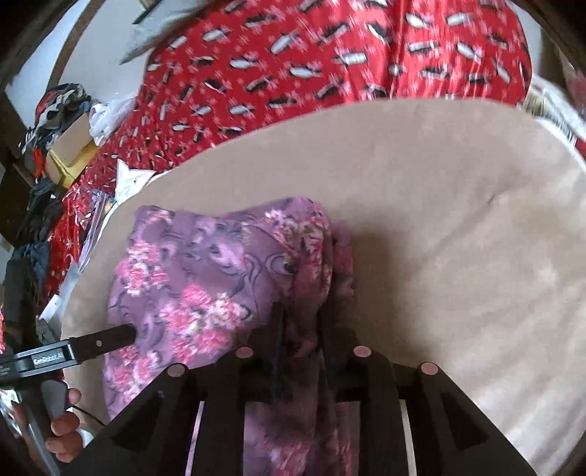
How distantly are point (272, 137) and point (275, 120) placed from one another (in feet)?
0.405

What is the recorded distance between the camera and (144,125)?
39.5cm

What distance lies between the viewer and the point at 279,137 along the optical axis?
279 mm

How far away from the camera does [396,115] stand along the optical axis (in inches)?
8.68

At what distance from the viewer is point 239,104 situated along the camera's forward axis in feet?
1.154

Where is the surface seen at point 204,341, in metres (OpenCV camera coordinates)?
(-0.058, 0.056, 0.124)

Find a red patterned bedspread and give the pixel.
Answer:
[330, 48]

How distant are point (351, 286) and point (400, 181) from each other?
0.102 metres

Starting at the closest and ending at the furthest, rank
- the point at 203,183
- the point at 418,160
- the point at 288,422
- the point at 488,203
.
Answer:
the point at 288,422 < the point at 488,203 < the point at 418,160 < the point at 203,183

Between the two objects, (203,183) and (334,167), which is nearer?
(334,167)

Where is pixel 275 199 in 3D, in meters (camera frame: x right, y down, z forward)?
(-0.020, -0.049, 0.211)

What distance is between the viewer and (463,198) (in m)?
0.139

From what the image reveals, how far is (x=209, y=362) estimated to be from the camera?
0.117 m

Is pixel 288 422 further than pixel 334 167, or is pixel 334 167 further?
pixel 334 167

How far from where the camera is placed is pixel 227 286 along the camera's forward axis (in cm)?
13.8

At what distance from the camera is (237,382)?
61mm

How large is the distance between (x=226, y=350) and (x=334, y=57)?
0.395 meters

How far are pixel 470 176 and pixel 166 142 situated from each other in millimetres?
582
